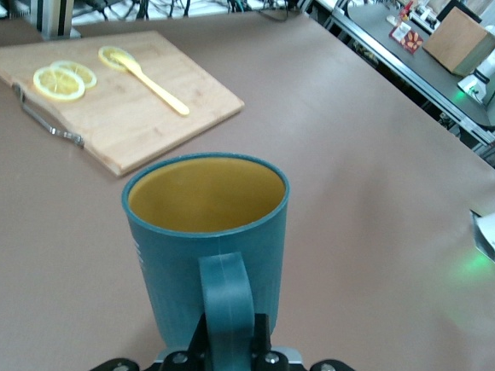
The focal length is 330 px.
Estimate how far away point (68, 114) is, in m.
0.423
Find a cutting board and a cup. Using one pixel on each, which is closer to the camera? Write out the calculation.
Cutting board: at (127, 127), depth: about 45.9 cm
Cup: at (206, 212), depth: about 20.4 cm
Compare the depths: 20.4 < 45.9
Closer to the camera: cup
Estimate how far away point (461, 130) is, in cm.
191.8
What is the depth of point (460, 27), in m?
2.420
